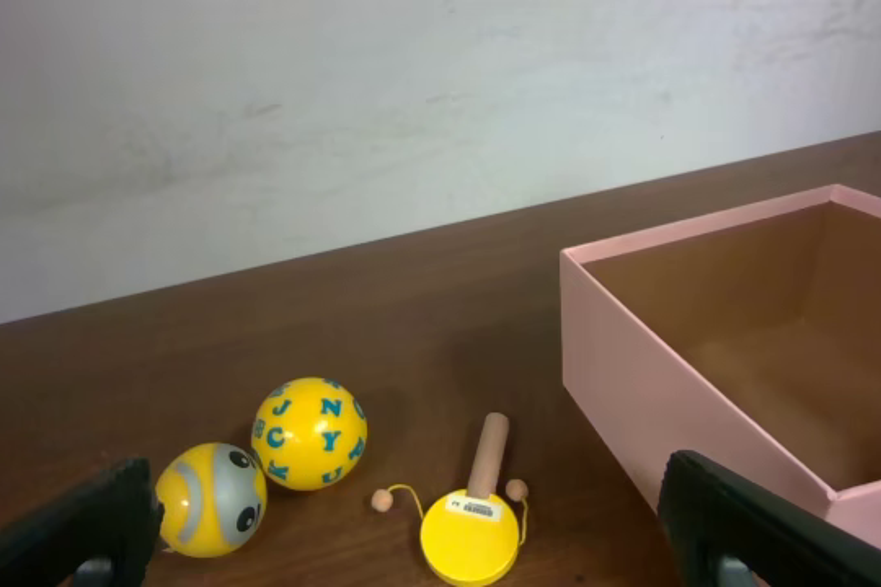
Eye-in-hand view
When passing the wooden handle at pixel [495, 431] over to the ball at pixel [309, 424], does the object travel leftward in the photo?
yes

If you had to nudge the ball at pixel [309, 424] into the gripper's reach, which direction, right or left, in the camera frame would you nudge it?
right

